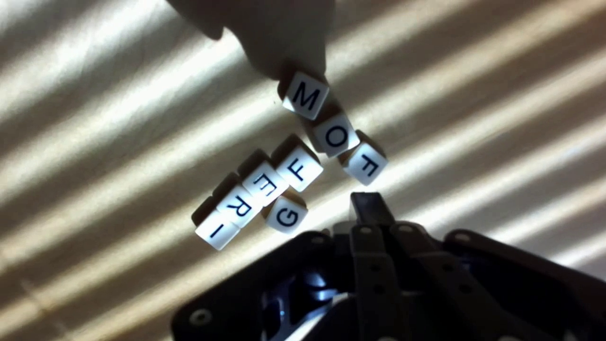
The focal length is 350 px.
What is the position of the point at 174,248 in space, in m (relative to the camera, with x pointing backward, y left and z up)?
(-0.197, 0.074, -0.043)

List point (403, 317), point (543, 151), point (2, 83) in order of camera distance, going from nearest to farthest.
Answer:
point (403, 317), point (2, 83), point (543, 151)

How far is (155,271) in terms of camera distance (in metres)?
0.201

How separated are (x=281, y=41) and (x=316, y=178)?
0.235 ft

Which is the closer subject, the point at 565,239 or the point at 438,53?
the point at 438,53

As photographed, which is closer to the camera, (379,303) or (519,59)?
(379,303)

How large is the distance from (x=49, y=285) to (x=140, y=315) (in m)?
0.054

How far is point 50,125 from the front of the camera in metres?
0.175

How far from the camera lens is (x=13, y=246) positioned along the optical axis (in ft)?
0.634

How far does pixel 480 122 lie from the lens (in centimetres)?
18.3

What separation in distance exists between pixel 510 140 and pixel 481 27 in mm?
61

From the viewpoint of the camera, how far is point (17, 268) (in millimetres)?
198

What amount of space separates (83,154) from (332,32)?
5.55 inches

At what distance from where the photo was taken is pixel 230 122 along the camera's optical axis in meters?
0.178

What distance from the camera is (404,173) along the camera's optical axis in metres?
0.190

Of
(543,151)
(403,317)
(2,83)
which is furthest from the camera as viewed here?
(543,151)

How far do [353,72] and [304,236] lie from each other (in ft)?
0.302

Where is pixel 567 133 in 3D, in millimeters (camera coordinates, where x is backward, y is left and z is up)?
(-186, -140, 22)

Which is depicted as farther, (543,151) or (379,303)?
(543,151)

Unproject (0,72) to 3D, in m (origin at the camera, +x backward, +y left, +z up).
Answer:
(-0.167, 0.146, 0.049)

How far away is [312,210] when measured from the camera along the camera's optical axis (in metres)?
0.194

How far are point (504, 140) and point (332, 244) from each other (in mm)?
124

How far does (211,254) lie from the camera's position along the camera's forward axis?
19.9 centimetres
